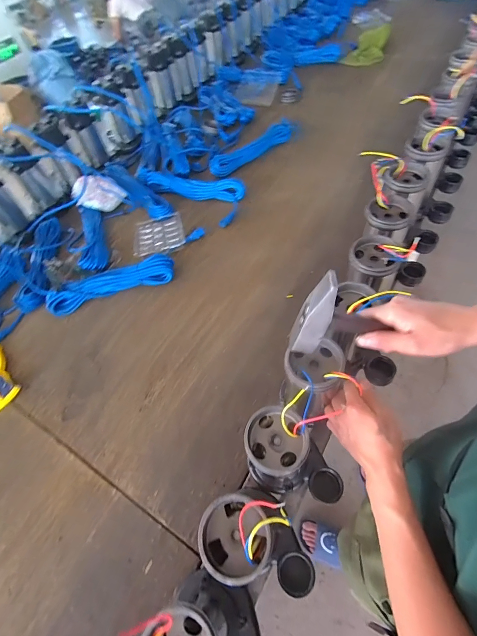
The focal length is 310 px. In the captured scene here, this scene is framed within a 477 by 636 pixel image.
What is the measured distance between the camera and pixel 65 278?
2.978 ft

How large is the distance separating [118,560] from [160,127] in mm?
1361

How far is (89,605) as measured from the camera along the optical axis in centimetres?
49.7

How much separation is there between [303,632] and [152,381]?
1.028m

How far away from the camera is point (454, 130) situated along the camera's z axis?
0.725 m

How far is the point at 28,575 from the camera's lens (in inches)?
21.41

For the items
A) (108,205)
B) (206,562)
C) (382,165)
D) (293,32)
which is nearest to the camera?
(206,562)

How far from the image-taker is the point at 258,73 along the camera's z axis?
4.685 feet

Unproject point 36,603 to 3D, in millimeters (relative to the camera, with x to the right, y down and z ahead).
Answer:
(-337, 475, 520)

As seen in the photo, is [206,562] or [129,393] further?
[129,393]

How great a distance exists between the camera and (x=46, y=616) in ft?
1.655

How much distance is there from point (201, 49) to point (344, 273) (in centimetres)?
124.7

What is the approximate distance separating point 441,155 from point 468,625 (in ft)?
2.721

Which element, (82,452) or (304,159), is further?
(304,159)

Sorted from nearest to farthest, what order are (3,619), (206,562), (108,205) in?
(206,562) < (3,619) < (108,205)

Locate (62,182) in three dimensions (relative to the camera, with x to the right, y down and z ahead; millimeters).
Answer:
(-643, -494, 1141)

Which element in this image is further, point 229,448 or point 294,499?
point 229,448

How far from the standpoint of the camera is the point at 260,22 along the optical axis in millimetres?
1743

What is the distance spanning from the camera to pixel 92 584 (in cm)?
51.6

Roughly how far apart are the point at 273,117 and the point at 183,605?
1.450m

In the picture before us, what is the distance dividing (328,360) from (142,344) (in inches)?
19.35

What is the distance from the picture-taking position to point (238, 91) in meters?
1.411

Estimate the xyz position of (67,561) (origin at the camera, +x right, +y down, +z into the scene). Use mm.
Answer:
(-298, 424, 543)
